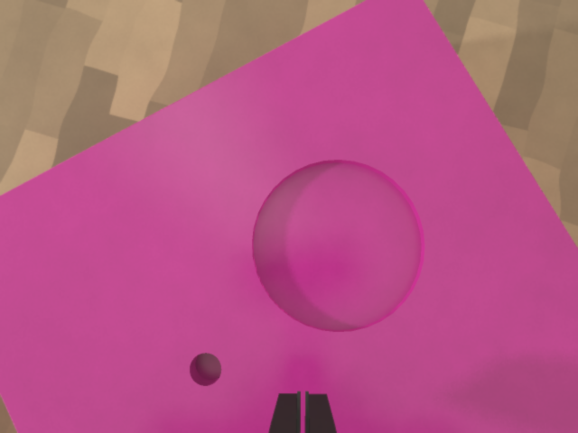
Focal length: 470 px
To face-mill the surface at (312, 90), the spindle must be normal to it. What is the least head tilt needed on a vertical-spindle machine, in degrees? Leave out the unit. 0
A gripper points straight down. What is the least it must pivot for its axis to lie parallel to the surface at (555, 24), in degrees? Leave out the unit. 90
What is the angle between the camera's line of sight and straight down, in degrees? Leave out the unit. 7
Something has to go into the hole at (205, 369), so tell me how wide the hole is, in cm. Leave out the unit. 0.9
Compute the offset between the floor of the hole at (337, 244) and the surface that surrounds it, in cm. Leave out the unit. 0.4
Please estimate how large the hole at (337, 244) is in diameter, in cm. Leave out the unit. 5.0
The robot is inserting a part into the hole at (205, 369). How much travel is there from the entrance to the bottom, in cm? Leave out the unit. 0.8
